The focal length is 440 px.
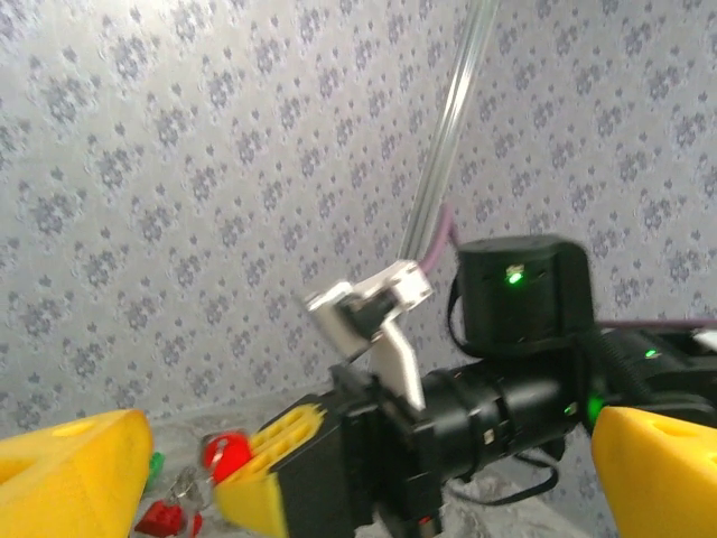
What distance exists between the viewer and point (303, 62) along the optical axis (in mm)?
671

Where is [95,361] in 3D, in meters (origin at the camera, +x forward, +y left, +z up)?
(0.593, 0.365, -0.125)

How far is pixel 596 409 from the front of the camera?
23.2cm

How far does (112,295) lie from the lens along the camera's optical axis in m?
0.583

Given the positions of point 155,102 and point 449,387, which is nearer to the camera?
point 449,387

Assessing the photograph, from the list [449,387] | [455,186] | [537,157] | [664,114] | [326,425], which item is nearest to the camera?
[326,425]

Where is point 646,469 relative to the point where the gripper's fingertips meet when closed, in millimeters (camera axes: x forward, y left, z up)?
(-16, -49, 0)

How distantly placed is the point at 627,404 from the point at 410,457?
0.116 m

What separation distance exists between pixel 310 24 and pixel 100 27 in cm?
29.4

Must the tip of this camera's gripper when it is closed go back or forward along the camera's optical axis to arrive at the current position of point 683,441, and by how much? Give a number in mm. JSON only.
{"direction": "back", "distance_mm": 19}

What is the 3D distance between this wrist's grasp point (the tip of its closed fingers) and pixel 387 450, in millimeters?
135

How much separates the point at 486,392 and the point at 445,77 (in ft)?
2.656

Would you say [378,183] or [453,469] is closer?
[453,469]

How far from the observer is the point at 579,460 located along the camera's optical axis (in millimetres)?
741

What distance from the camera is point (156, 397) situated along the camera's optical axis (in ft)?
2.207

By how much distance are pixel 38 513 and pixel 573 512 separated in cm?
87.6

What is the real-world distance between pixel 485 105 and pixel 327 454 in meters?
0.842

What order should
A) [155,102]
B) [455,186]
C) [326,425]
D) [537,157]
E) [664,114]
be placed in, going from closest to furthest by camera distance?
[326,425] → [155,102] → [664,114] → [537,157] → [455,186]

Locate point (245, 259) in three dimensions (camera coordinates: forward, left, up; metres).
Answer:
(0.712, 0.191, 0.017)

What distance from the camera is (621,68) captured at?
72.1 centimetres

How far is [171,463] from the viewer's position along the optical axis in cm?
58.1

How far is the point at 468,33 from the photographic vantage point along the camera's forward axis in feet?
2.883

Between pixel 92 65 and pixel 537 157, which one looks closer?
pixel 92 65

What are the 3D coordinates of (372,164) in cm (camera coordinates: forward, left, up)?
(84.0, -1.6, 20.1)

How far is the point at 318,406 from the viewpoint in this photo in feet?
0.772

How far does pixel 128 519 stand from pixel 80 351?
591mm

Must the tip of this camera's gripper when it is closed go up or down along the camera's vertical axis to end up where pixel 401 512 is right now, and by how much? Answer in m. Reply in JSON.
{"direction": "down", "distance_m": 0.078}
